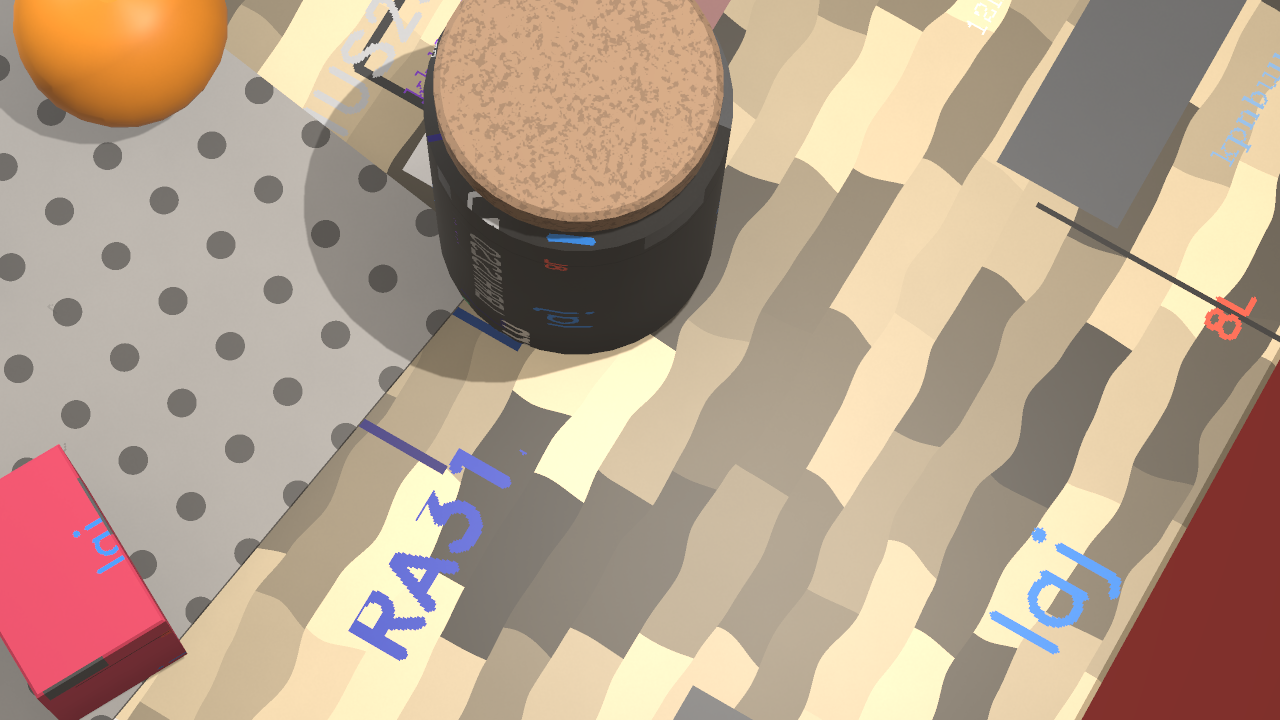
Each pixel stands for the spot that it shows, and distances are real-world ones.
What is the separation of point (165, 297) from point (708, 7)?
20.1 centimetres

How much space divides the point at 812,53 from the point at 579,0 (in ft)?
0.57

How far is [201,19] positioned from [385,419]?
13.9 cm

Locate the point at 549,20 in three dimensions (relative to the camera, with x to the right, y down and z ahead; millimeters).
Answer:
(-25, -96, 984)

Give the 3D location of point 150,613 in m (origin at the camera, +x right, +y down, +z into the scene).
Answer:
(-0.144, 0.075, 1.028)

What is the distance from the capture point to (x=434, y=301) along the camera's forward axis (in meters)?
1.12

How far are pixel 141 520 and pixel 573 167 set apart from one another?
0.21m

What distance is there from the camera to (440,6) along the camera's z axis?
45.06 inches

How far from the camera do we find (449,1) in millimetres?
1145

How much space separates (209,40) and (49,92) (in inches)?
2.08

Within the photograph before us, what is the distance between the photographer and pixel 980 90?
114.2cm

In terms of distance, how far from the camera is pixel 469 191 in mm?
990

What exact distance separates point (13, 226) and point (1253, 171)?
0.40 meters

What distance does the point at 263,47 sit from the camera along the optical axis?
1140 mm

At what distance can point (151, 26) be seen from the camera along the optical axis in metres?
1.08

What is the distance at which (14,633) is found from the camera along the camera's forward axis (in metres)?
1.03

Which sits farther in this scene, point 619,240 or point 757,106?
point 757,106

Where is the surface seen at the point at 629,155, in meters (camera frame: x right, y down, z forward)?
(-0.003, -0.057, 0.976)

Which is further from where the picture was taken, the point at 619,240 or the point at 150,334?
the point at 150,334

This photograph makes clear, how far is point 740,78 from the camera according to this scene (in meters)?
1.14
